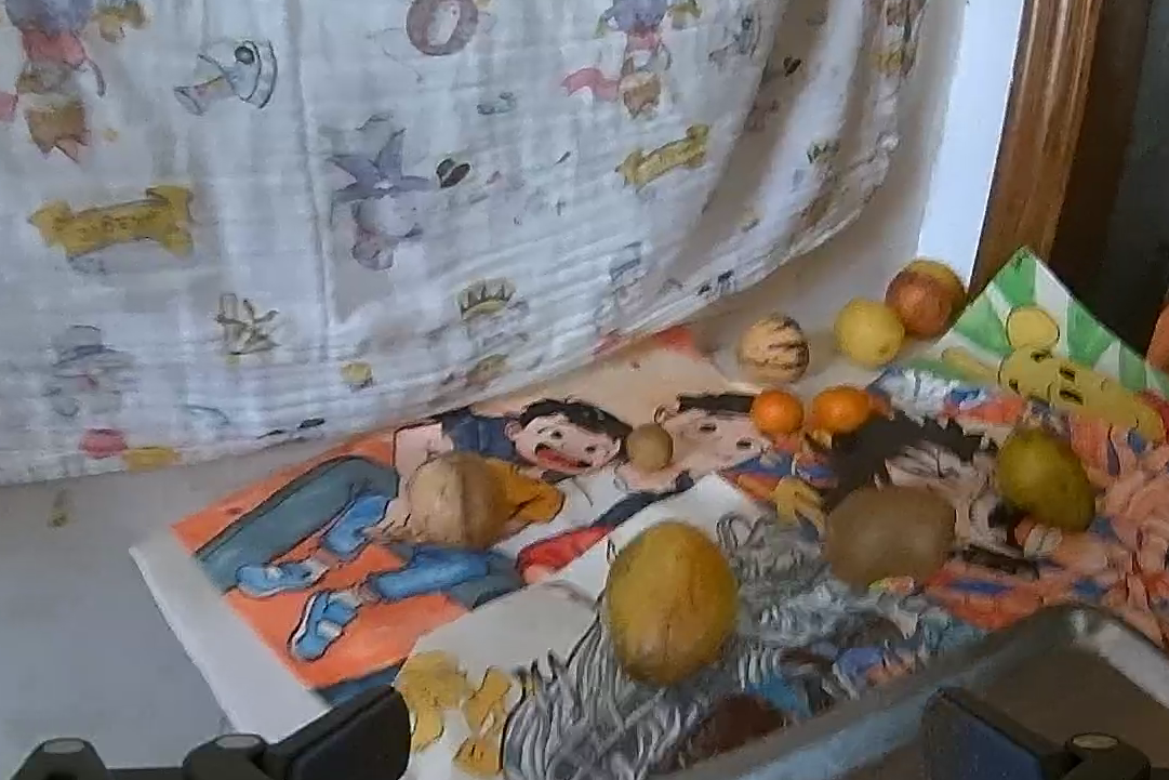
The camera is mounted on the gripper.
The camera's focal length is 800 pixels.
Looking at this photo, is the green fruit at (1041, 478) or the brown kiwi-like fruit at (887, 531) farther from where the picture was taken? The green fruit sits farther back.
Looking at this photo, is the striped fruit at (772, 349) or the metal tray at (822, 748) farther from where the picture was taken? The striped fruit sits farther back.
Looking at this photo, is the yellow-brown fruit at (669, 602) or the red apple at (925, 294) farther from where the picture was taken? The red apple sits farther back.
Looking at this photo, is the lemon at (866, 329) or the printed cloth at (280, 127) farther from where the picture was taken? The lemon sits farther back.
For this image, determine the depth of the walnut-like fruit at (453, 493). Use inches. Approximately 14.3 inches.
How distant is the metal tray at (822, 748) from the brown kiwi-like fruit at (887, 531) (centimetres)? The distance is about 12.4 centimetres.
